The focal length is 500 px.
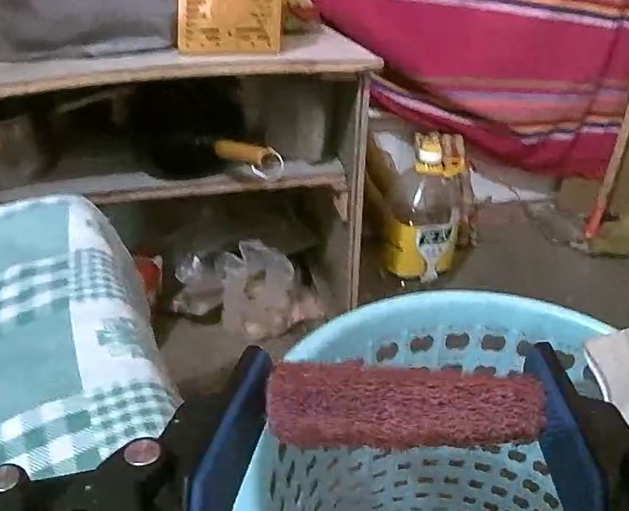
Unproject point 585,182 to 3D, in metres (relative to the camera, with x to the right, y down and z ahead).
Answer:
(0.831, -0.223, 1.386)

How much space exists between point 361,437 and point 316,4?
3.290ft

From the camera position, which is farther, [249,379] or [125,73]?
[125,73]

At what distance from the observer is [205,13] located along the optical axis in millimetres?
636

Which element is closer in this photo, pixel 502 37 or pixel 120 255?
pixel 120 255

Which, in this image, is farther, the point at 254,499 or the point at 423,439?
the point at 254,499

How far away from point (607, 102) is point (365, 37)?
2.598 ft

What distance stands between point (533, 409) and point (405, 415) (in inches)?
1.13

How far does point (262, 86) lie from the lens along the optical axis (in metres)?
0.826

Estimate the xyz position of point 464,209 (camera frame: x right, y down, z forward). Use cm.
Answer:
(37.1, -11.4, 120.9)

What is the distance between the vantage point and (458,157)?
1.035m

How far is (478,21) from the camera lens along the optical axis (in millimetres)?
1029

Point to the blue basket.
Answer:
(315, 356)

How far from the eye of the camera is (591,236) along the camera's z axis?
1295 millimetres

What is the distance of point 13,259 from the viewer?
344 millimetres

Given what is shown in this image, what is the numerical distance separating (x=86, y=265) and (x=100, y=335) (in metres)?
0.080

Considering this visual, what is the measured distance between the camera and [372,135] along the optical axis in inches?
43.57

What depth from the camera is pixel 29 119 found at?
0.734 metres
